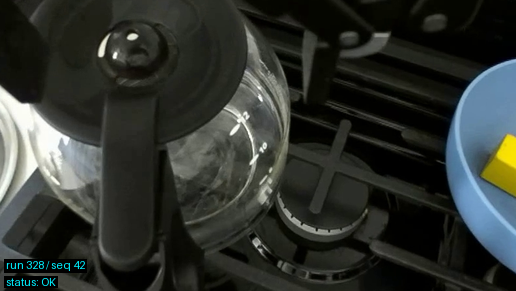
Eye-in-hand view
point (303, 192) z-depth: 38.2 cm
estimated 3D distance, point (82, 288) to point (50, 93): 14.7 cm
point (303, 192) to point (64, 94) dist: 22.9 cm
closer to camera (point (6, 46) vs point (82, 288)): point (6, 46)
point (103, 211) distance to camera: 17.5 cm
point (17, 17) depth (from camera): 14.0 cm
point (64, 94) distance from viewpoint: 19.3 cm
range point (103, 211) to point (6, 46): 6.7 cm
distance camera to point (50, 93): 19.4 cm
